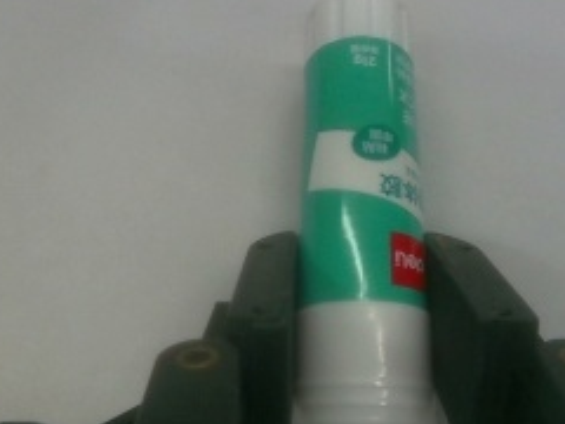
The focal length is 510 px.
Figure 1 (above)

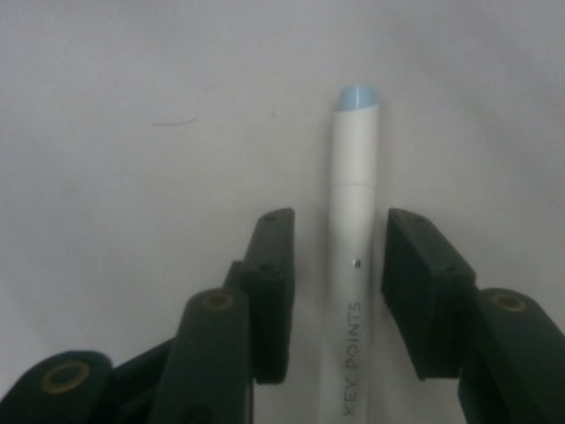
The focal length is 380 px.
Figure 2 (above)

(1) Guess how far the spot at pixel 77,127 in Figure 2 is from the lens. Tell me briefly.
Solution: The depth is 12.4 cm.
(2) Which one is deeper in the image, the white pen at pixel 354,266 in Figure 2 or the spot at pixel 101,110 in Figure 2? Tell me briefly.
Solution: Probably the spot at pixel 101,110 in Figure 2.
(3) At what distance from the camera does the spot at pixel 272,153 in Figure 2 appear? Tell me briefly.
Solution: The depth is 11.5 cm.
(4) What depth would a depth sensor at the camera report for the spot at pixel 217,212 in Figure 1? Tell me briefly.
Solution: 12.2 cm.
